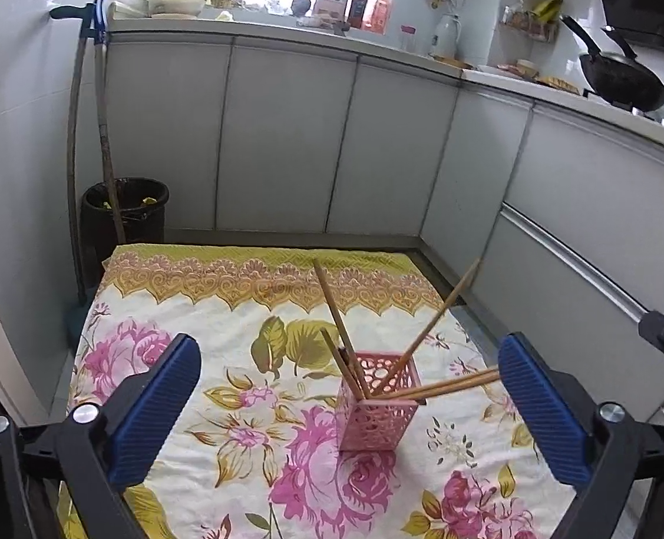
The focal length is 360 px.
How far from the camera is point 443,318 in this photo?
623mm

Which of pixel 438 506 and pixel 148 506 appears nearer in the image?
pixel 148 506

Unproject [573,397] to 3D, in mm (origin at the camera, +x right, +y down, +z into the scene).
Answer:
(61, 35, 75)

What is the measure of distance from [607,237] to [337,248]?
0.960 m

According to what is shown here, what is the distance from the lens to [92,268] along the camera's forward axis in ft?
2.936

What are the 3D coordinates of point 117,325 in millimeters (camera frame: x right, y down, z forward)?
(-307, 86, 453)

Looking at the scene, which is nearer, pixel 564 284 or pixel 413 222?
pixel 564 284

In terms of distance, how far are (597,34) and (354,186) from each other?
1266mm

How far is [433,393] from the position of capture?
0.322 m

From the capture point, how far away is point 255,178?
3.798 ft

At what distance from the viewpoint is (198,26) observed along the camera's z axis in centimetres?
82.6

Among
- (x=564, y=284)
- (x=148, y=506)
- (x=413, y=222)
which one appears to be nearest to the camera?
(x=148, y=506)

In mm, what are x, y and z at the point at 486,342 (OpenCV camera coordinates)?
(490, 242, 1078)

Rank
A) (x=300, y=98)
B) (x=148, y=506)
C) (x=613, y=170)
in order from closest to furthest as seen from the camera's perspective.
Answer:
(x=148, y=506) < (x=613, y=170) < (x=300, y=98)

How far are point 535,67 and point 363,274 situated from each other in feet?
4.713

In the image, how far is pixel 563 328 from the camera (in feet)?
2.588

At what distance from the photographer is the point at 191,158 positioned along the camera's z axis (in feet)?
3.470

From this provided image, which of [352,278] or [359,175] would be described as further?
[359,175]

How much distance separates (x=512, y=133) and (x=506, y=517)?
39.06 inches

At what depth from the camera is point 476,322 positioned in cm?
116.2

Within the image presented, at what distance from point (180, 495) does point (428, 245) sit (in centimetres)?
128.3

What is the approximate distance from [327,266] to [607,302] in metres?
0.647

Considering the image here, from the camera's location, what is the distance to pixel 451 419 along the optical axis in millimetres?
437
